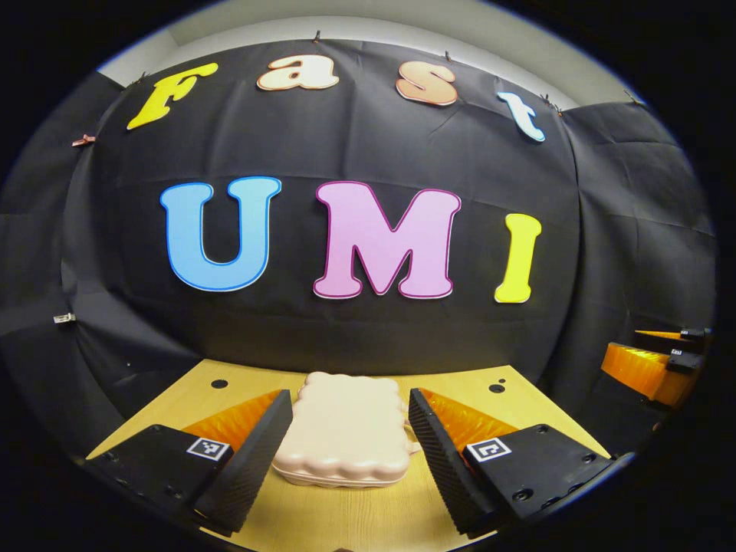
> For this image, is pixel (382, 187) less than 85 centimetres away from the camera? Yes or no?
Yes.
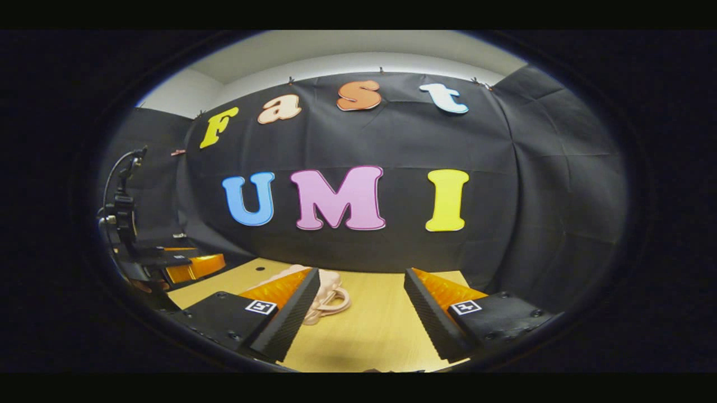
> For this image, is pixel (356, 196) less than 100 centimetres away from the camera? Yes or no?
Yes.
